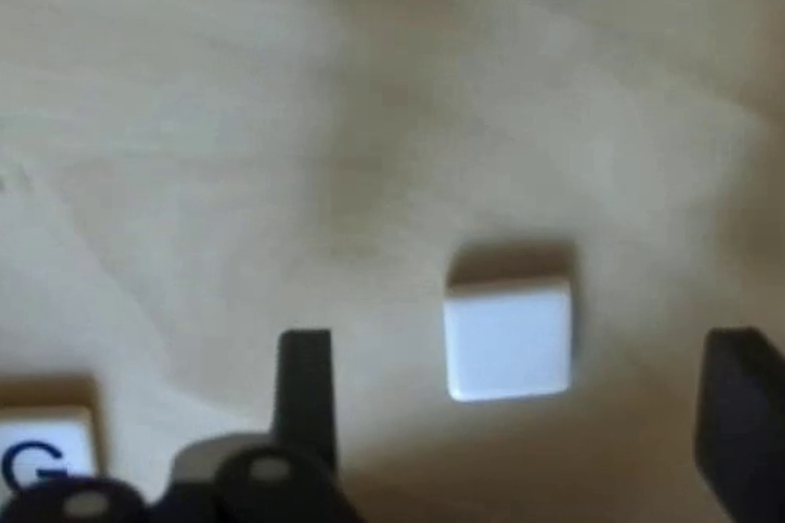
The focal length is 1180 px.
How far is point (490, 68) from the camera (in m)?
0.16
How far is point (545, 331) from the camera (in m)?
0.18
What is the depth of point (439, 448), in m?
0.19
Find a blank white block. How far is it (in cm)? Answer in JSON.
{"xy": [508, 321], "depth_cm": 17.6}
